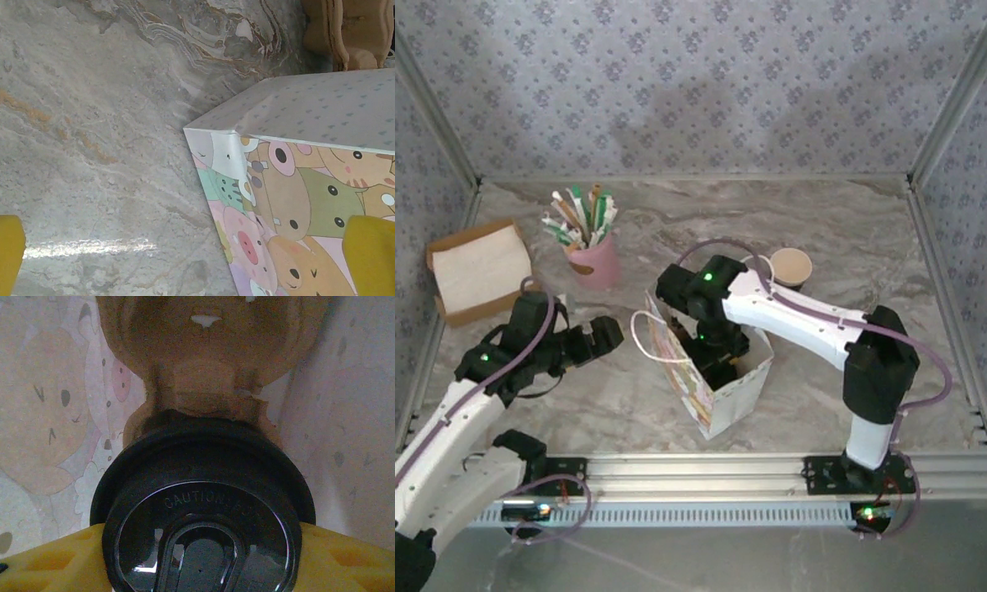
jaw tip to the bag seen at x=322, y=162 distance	9.5 cm
